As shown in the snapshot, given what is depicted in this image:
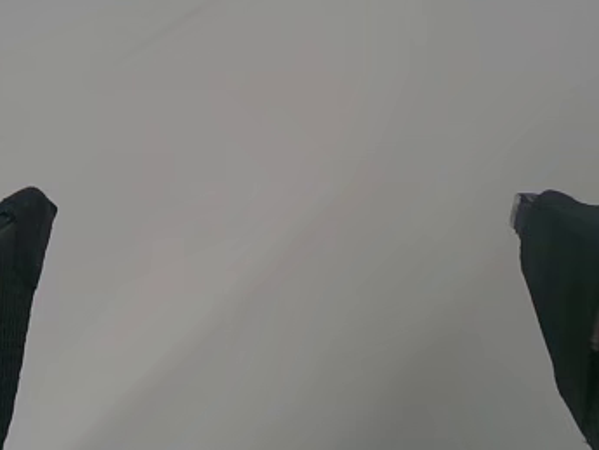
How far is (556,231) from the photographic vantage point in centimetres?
9.1

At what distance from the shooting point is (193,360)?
0.638ft

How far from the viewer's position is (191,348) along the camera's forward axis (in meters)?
0.199

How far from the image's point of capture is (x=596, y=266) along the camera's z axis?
8.2 centimetres

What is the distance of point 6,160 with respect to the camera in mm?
278

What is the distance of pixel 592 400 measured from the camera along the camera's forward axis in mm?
85

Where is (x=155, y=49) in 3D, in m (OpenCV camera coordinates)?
(-0.068, -0.083, 0.315)

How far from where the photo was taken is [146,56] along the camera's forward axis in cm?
31.2

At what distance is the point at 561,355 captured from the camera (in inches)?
3.58

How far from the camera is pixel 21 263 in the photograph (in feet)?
0.286
